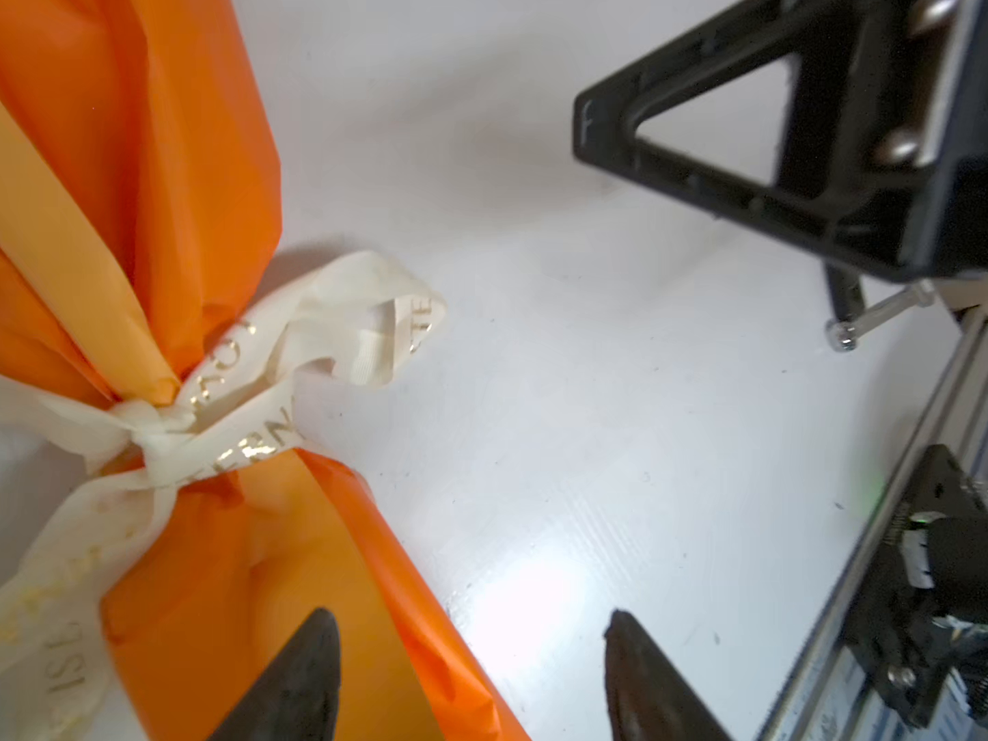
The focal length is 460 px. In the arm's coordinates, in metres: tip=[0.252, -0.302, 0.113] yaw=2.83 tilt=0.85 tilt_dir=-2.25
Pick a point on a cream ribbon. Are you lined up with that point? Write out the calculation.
Cream ribbon: pixel (245, 430)
Spot straight below the gripper: (368, 588)
Error right in the image ≈ -0.051 m
Error up in the image ≈ 0.049 m
Image right, in the arm's axes = (cos(yaw), sin(yaw)) = (cos(2.83), sin(2.83)) = (-0.952, 0.307)
Image up, in the arm's axes = (-sin(yaw), cos(yaw)) = (-0.307, -0.952)
Move = error right × image right + error up × image up = -0.051 × (-0.952, 0.307) + 0.049 × (-0.307, -0.952) = (0.034, -0.062) m
Goal = tip + move = (0.252, -0.302) + (0.034, -0.062) = (0.286, -0.364) m
Distance to move = √(0.034² + (-0.062)²) = 0.071 m
Lined up (within 0.02 m)? 0.071 ≥ 0.02, so no
